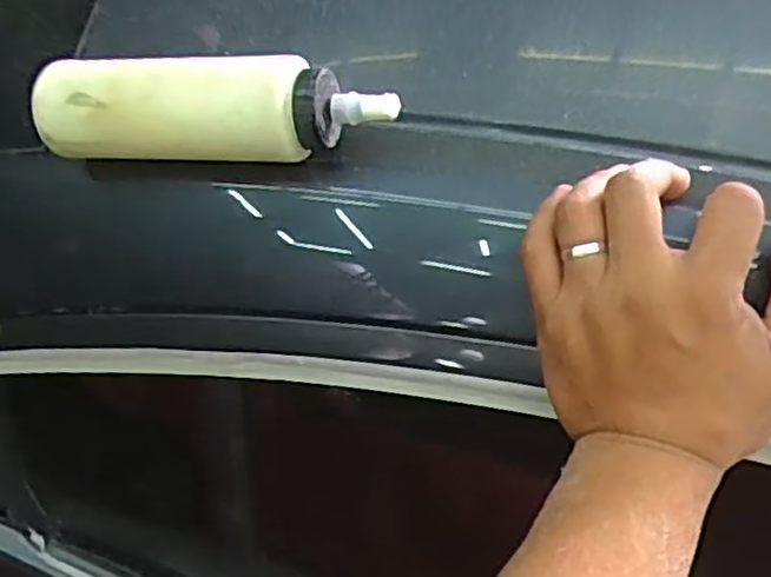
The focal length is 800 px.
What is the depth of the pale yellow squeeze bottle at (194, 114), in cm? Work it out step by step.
Edge pixels: (31, 107), (401, 107)
True span: about 19.4 cm
Span in the image = 401 - 31 = 370 px
Depth = focal length * true span / span in the image = 800 * 19.4 / 370 = 41.9 cm
